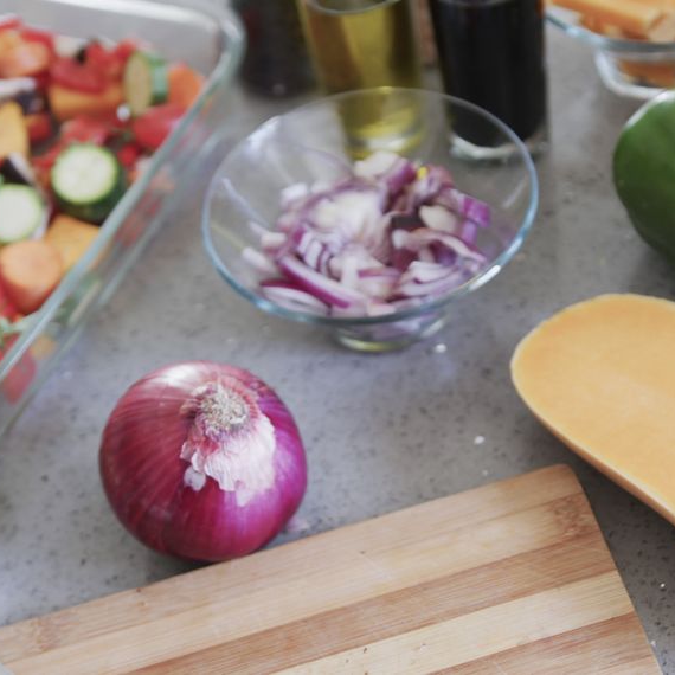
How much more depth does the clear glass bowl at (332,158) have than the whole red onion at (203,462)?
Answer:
158 mm
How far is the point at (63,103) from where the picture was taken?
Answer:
927 mm
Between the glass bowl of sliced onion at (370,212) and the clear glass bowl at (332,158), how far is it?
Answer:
62 mm
